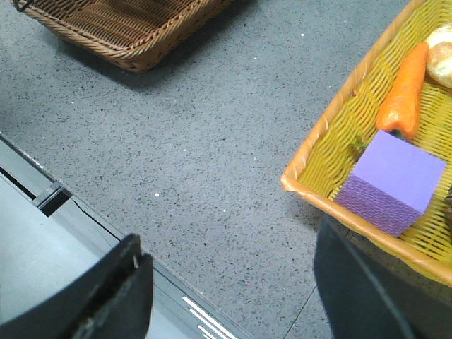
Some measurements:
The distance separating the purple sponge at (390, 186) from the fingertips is 20.4 centimetres.
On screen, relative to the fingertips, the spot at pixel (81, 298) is lower.
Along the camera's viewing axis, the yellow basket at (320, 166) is 32.0 centimetres out.
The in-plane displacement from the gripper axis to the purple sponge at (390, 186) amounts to 12.6 centimetres right and 4.4 centimetres down.
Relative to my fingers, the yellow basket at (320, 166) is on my right.
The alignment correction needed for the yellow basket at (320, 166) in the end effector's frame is 8.5 centimetres right and 4.6 centimetres down.
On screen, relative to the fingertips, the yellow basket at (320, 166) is higher.
